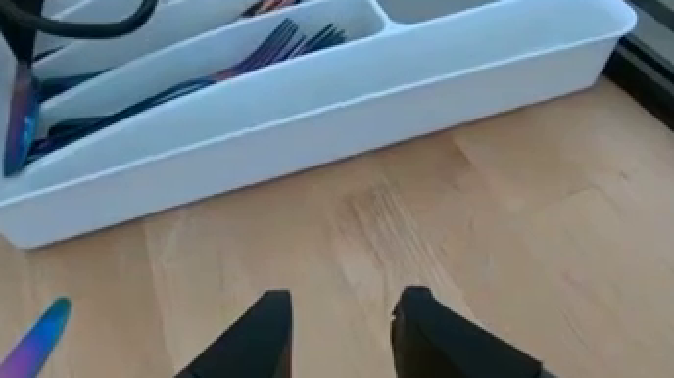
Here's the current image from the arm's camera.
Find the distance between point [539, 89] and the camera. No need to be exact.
approximately 15 inches
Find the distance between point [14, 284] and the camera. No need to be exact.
approximately 13 inches
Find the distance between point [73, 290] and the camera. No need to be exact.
approximately 13 inches
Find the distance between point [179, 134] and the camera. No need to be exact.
approximately 15 inches
